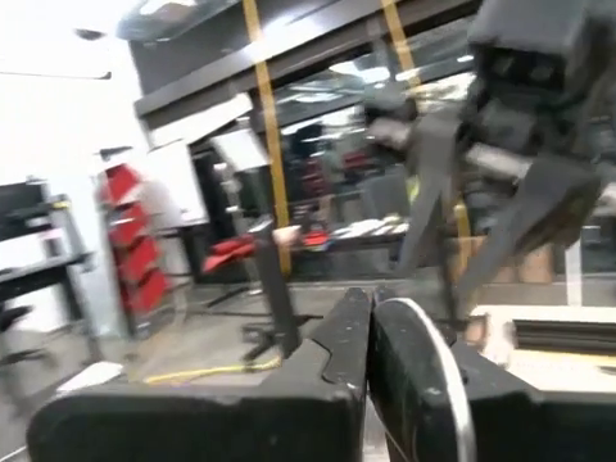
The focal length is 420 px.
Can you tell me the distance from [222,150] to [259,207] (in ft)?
2.063

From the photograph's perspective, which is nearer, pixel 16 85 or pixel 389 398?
pixel 389 398

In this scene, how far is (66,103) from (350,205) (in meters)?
2.827

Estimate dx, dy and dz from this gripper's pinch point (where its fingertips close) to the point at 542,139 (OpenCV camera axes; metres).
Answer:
(0.109, -0.068, 0.102)

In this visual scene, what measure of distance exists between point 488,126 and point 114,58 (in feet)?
15.989

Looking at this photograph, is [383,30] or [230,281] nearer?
[383,30]

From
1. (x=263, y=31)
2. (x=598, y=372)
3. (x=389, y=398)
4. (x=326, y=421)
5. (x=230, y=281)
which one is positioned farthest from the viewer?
(x=230, y=281)

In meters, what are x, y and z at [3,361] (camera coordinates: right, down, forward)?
(-2.267, 0.970, 3.098)

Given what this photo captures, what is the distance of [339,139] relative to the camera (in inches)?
149.26

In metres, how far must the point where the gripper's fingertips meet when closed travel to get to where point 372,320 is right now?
0.021

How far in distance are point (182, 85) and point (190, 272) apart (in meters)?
1.961

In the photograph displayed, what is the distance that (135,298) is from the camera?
3875 mm

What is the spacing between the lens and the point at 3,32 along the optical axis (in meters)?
3.503

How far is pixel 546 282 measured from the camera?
316.7 cm

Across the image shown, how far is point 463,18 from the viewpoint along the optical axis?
3.192 metres

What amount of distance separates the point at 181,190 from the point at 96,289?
1.168 meters

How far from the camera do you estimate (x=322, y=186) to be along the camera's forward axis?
153.59 inches

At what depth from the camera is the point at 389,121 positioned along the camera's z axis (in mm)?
262

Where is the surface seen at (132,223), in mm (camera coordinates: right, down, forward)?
(-1642, -65, 3925)

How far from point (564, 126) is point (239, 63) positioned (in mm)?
4187

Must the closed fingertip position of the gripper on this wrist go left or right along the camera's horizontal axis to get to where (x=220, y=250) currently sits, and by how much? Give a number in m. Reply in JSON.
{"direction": "left", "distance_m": 0.575}

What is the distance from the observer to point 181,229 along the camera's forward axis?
4.185m

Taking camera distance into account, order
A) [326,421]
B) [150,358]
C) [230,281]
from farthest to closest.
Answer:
[230,281], [150,358], [326,421]

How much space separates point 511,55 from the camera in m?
0.189

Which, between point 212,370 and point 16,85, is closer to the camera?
point 212,370

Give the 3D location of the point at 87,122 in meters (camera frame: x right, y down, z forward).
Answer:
(-2.078, -1.024, 3.956)

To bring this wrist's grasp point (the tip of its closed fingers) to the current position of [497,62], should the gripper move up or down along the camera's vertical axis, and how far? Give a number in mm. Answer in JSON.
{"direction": "up", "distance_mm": 102}
